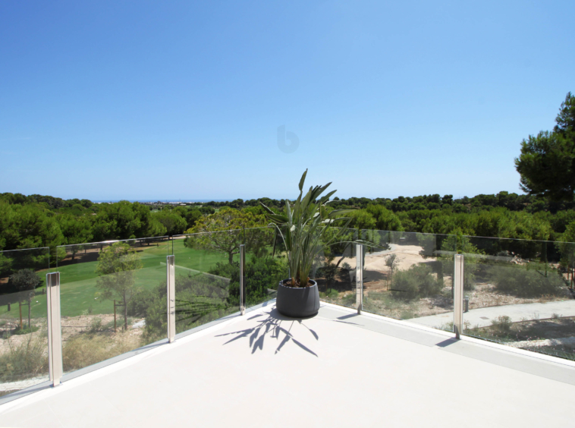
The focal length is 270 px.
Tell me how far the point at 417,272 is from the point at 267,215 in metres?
2.05

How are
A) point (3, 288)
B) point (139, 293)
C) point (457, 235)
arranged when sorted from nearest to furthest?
point (3, 288) → point (139, 293) → point (457, 235)

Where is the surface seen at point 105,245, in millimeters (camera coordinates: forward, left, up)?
(2357, 1564, -270)

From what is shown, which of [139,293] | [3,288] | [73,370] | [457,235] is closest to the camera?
[3,288]

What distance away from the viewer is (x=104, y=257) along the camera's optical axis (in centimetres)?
236

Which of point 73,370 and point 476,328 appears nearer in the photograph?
point 73,370

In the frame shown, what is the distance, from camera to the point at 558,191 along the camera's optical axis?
612cm

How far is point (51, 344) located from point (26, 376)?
8.7 inches

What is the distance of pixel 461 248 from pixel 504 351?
103cm

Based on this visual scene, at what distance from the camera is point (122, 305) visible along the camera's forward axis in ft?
8.02

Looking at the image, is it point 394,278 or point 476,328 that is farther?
point 394,278

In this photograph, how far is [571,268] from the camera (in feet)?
8.34

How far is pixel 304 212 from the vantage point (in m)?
3.63

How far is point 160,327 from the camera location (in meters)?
2.72

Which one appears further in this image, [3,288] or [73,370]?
[73,370]

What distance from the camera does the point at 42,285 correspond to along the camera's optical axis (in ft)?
6.58

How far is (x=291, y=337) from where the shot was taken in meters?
2.95

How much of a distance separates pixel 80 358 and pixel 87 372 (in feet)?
0.40

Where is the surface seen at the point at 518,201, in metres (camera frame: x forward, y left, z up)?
(12.84, -10.78, 0.58)

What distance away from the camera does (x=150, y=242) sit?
2.66m

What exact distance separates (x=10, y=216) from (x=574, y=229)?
644 inches

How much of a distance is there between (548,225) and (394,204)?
10429 mm

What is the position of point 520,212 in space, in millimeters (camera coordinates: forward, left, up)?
(8992, -7603, 37)
